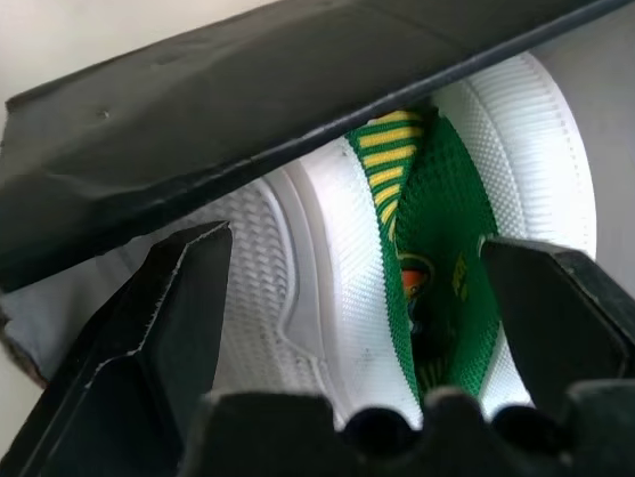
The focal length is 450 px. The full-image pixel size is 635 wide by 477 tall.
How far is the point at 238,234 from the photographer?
0.312 feet

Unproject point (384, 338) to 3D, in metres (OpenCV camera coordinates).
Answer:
(0.017, 0.025, 0.113)

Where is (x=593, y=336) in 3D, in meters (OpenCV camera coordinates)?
(0.040, 0.014, 0.064)

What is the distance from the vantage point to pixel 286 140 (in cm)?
6.1

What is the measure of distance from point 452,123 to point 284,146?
0.234ft

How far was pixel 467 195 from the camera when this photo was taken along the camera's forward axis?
0.395 ft

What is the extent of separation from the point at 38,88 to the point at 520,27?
103 millimetres

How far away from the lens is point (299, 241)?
0.093 m

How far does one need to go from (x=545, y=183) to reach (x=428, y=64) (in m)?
0.059

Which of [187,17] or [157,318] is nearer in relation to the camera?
[157,318]

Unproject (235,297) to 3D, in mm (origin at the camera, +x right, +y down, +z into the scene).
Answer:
(-18, 13, 101)

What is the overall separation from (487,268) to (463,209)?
0.029 meters

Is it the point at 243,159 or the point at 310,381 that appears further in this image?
the point at 310,381

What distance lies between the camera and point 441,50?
2.75 inches

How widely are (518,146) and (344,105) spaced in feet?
0.213

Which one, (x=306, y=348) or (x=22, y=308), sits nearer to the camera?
(x=22, y=308)

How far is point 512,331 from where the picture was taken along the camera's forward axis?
3.54 inches

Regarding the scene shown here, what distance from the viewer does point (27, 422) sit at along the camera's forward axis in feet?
0.181

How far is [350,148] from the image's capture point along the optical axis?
0.100 meters

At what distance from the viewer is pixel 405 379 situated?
0.386 ft
